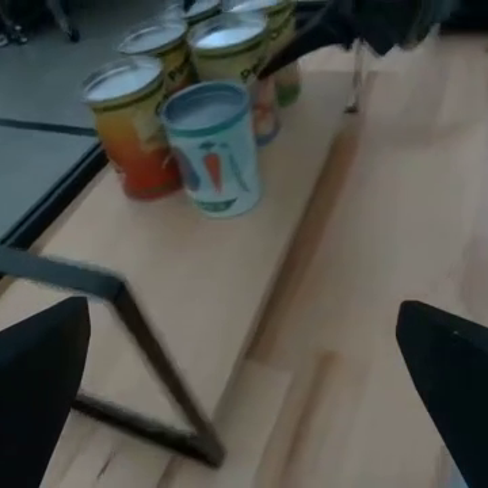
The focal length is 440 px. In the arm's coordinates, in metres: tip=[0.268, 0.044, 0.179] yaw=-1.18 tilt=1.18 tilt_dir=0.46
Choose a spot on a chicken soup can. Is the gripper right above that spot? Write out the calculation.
Chicken soup can: at (228, 39)
Where the gripper would land: below the picture
Offset right in the picture ≈ -0.004 m
Offset up in the picture ≈ 0.295 m
Picture right, in the arm's axes = (cos(yaw), sin(yaw)) = (cos(-1.18), sin(-1.18)) = (0.381, -0.925)
Picture up, in the arm's axes = (-sin(yaw), cos(yaw)) = (0.925, 0.381)
Move = offset right × picture right + offset up × picture up = -0.004 × (0.381, -0.925) + 0.295 × (0.925, 0.381) = (0.271, 0.116) m
Goal = tip + move = (0.268, 0.044) + (0.271, 0.116) = (0.539, 0.160) m
Distance to move = √(0.271² + 0.116²) = 0.295 m
Lined up (within 0.02 m)? 0.295 ≥ 0.02, so no
